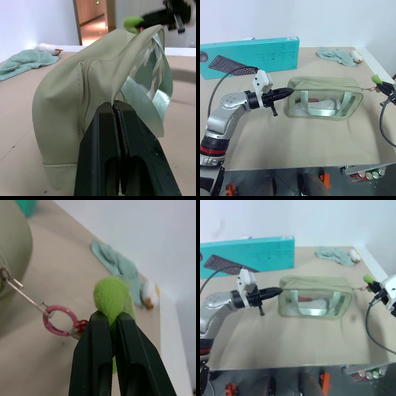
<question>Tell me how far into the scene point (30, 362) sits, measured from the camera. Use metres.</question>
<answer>About 0.178 m.</answer>
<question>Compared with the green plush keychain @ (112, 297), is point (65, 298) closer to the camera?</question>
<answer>No.</answer>
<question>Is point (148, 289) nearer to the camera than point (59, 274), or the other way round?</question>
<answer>Point (59, 274).</answer>
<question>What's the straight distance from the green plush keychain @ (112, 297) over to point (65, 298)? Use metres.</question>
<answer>About 0.208 m.</answer>
